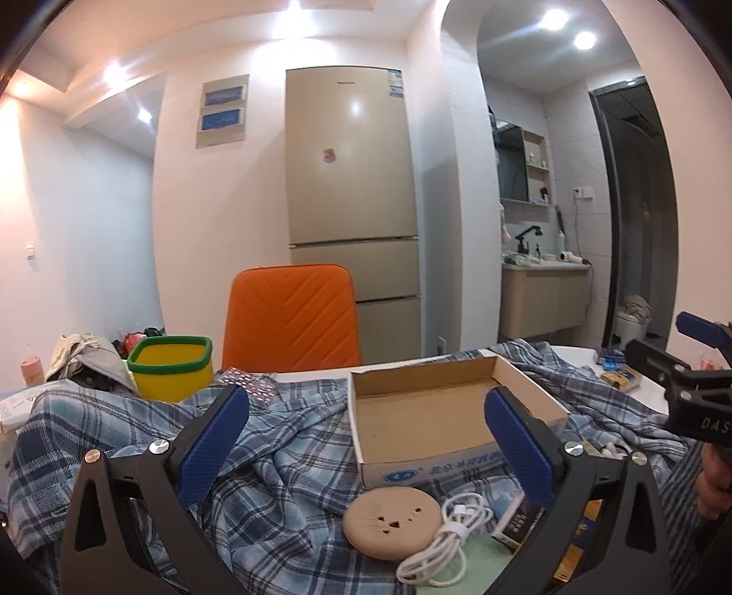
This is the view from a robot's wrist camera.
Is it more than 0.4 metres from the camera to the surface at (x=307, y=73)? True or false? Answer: True.
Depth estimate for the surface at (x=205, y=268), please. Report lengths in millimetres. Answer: Around 1461 millimetres.
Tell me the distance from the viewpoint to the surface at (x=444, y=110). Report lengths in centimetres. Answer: Around 116.2 centimetres.
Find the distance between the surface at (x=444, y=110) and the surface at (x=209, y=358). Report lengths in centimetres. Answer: Around 149.9 centimetres.
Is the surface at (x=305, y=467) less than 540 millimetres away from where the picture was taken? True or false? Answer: True.
